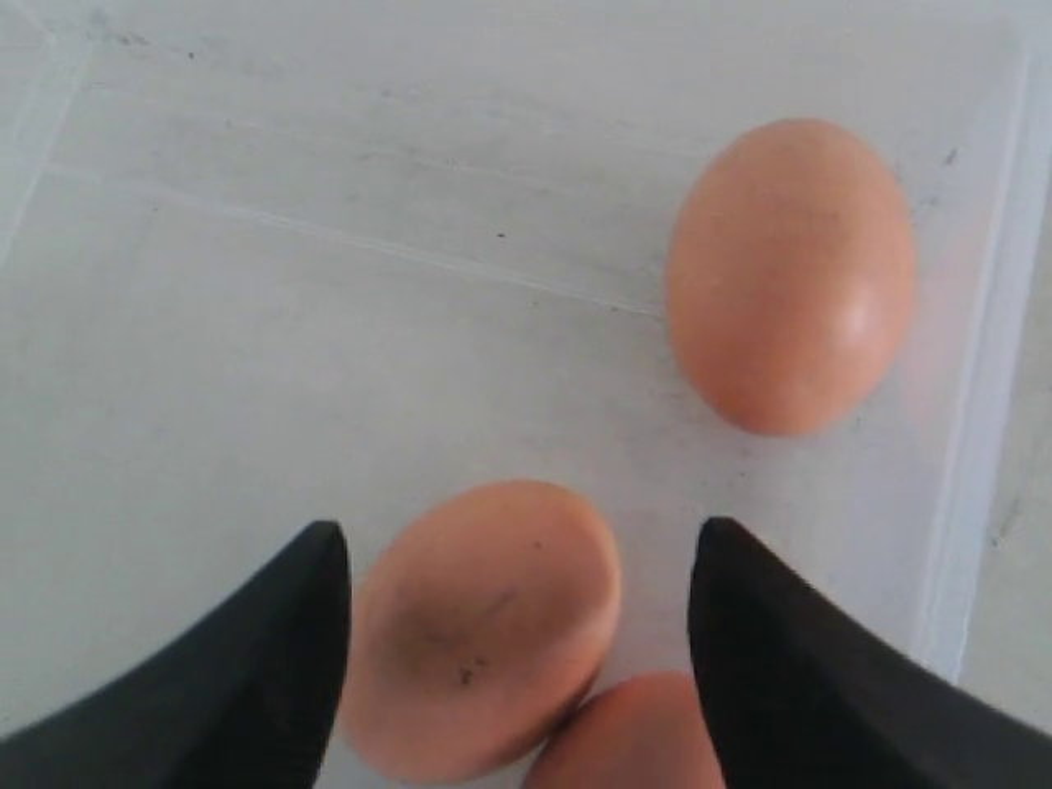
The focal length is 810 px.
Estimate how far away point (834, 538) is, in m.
0.164
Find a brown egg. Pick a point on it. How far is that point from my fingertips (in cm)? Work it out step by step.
Where the fingertips would meet: at (520, 578), depth ≈ 12.0 cm
Brown egg: at (791, 295), depth ≈ 13.3 cm
Ahead = object depth − fingertip depth = 13.3 − 12.0 = 1.3 cm
Right of the fingertips ≈ 4.4 cm
Down from the fingertips ≈ -4.3 cm
Total distance = √(ahead² + right² + down²) = √(1.3² + 4.4² + (-4.3)²) = 6.3 cm
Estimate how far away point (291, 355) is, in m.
0.199
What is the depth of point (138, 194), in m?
0.218
